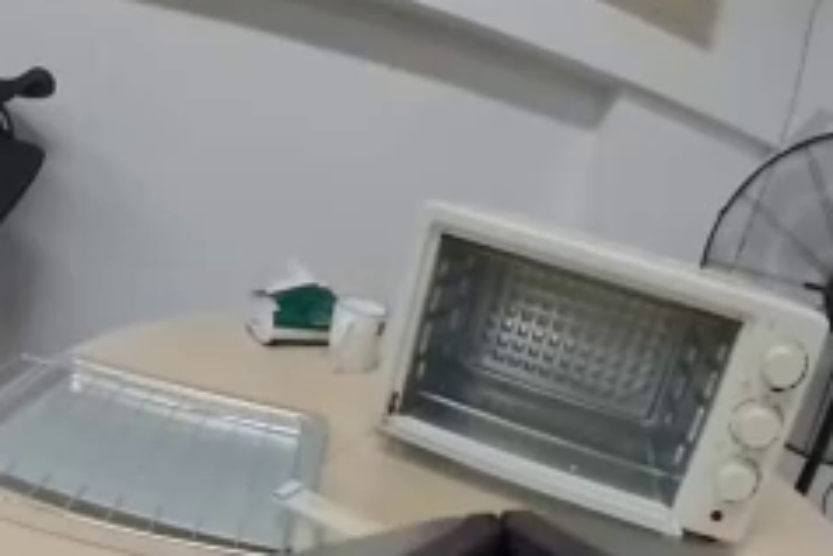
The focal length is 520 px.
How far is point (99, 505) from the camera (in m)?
0.316
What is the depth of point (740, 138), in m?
1.652
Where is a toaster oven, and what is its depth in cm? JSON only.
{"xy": [607, 379], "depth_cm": 73.8}
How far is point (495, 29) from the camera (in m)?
1.323
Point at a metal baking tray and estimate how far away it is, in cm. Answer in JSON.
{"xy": [103, 445], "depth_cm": 38.8}
